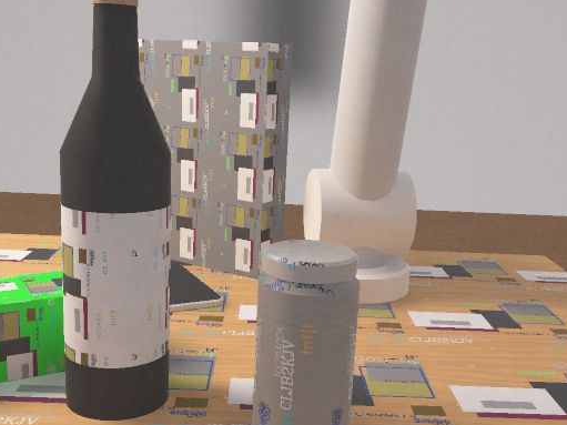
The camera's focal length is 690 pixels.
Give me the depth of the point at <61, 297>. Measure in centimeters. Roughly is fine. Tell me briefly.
It's roughly 55 cm from the lens.
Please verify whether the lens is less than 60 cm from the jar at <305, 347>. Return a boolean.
true
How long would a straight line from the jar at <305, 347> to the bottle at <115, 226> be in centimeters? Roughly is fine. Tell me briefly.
Roughly 15 cm.
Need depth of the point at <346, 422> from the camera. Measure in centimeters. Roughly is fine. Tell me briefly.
46 cm.
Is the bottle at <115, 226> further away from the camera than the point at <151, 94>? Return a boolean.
false
